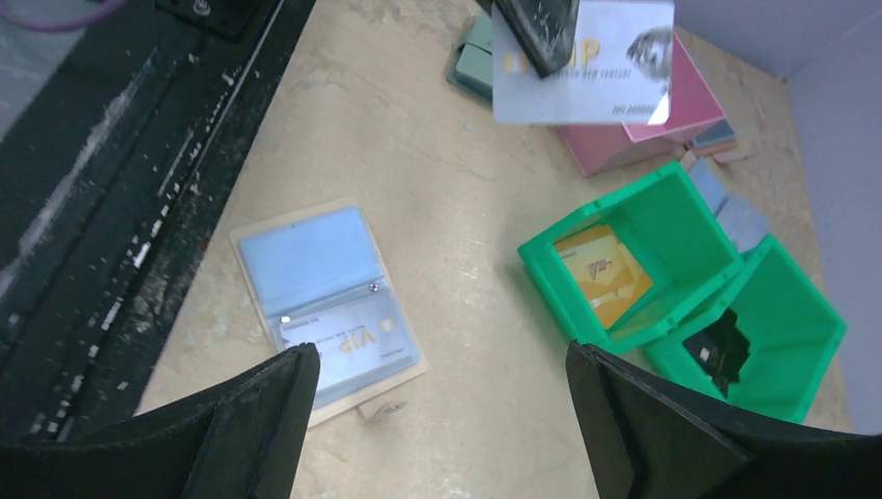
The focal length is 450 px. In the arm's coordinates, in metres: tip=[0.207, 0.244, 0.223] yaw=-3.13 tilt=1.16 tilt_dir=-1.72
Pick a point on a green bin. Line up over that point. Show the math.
Green bin: pixel (542, 282)
Going straight down, the gripper lands at: (342, 410)
Error right in the image ≈ 0.159 m
Error up in the image ≈ 0.106 m
Image right, in the arm's axes = (cos(yaw), sin(yaw)) = (cos(-3.13), sin(-3.13)) = (-1.000, -0.012)
Image up, in the arm's axes = (-sin(yaw), cos(yaw)) = (0.012, -1.000)
Move = error right × image right + error up × image up = 0.159 × (-1.000, -0.012) + 0.106 × (0.012, -1.000) = (-0.158, -0.108) m
Goal = tip + move = (0.207, 0.244) + (-0.158, -0.108) = (0.049, 0.136) m
Distance to move = √((-0.158)² + (-0.108)²) = 0.191 m
Already lined up (within 0.02 m)? 0.191 ≥ 0.02, so no
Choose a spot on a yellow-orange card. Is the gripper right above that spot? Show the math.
Yellow-orange card: pixel (603, 266)
Going straight down, the gripper lands at: (342, 410)
Error right in the image ≈ 0.247 m
Error up in the image ≈ 0.140 m
Image right, in the arm's axes = (cos(yaw), sin(yaw)) = (cos(-3.13), sin(-3.13)) = (-1.000, -0.012)
Image up, in the arm's axes = (-sin(yaw), cos(yaw)) = (0.012, -1.000)
Move = error right × image right + error up × image up = 0.247 × (-1.000, -0.012) + 0.140 × (0.012, -1.000) = (-0.245, -0.143) m
Goal = tip + move = (0.207, 0.244) + (-0.245, -0.143) = (-0.038, 0.101) m
Distance to move = √((-0.245)² + (-0.143)²) = 0.284 m
Lined up (within 0.02 m)? 0.284 ≥ 0.02, so no
